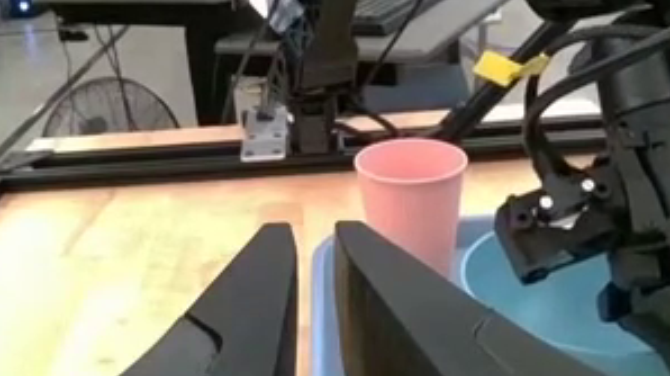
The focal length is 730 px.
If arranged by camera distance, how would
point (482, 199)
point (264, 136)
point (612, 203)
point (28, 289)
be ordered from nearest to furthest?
point (612, 203)
point (28, 289)
point (482, 199)
point (264, 136)

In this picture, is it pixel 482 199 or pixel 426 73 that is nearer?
pixel 482 199

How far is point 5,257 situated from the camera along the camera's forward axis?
694 millimetres

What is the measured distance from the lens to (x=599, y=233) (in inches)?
13.93

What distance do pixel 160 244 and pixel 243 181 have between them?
0.152 meters

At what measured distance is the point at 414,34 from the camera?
44.25 inches

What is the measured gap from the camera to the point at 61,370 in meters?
0.536

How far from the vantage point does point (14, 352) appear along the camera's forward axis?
1.829 ft

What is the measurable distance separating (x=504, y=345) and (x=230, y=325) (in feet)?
0.086

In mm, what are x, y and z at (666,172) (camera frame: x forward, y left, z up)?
(346, -146, 8)

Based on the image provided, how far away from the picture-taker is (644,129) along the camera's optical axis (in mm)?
357

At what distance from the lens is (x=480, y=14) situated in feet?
4.060

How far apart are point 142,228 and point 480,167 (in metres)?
0.370

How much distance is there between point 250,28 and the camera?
1.228m

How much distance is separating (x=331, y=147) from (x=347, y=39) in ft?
0.477

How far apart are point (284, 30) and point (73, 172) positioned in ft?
1.012

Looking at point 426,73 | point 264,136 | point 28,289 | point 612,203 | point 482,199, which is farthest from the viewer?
point 426,73

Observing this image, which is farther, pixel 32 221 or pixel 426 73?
pixel 426 73

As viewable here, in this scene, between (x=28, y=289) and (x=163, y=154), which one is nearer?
(x=28, y=289)

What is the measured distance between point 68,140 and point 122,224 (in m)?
0.263

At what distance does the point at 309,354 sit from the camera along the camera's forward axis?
0.545 m

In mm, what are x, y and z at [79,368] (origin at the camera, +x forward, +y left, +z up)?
(538, 192, -135)

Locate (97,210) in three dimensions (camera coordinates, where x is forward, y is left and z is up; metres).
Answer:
(0.778, 0.261, -0.025)
